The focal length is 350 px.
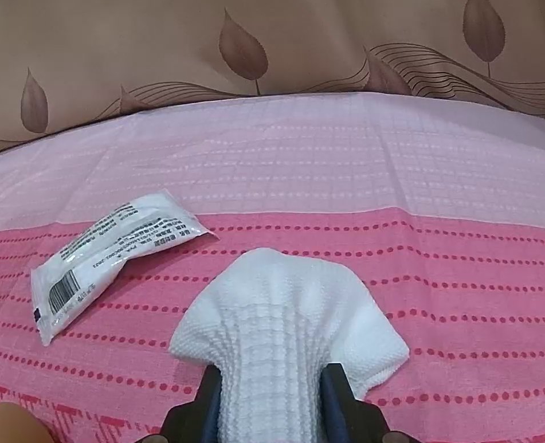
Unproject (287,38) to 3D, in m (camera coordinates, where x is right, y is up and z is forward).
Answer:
(0.015, 0.184, 0.320)

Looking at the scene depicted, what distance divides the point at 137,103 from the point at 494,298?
1.314 ft

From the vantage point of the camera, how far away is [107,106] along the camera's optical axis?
0.388 meters

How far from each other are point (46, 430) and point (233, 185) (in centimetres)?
18.4

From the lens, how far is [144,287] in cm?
17.3

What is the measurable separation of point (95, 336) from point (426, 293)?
0.529 ft

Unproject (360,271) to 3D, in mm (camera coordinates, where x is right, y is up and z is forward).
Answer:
(43, -24, 167)

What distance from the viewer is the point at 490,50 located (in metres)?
0.305

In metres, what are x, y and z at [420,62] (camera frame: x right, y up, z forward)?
(0.155, 0.176, 0.329)

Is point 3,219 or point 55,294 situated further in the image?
point 3,219

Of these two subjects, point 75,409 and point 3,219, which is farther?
point 3,219

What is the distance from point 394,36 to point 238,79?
0.564 ft

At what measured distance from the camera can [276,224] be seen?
20.2 centimetres

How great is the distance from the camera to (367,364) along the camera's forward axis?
0.114m

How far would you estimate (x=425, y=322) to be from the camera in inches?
5.48

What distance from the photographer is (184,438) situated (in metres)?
0.072

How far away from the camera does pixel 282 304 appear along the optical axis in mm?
112

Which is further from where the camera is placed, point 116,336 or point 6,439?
point 116,336

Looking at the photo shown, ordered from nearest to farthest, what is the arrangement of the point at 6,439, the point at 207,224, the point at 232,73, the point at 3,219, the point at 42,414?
1. the point at 6,439
2. the point at 42,414
3. the point at 207,224
4. the point at 3,219
5. the point at 232,73

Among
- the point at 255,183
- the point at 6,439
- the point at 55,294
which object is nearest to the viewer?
the point at 6,439

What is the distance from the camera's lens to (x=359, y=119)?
1.003 feet

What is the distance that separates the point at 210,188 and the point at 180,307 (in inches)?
3.97
